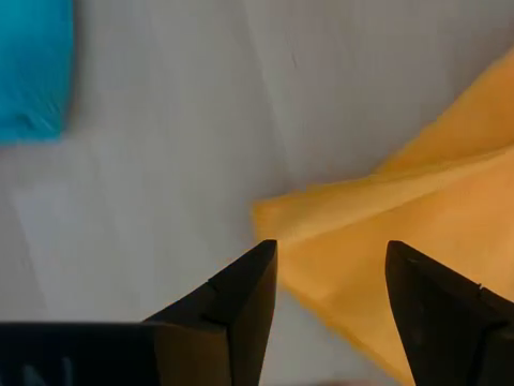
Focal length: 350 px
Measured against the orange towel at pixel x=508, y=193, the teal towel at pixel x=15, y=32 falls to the left in the image.
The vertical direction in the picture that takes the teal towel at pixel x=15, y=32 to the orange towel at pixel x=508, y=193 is down.
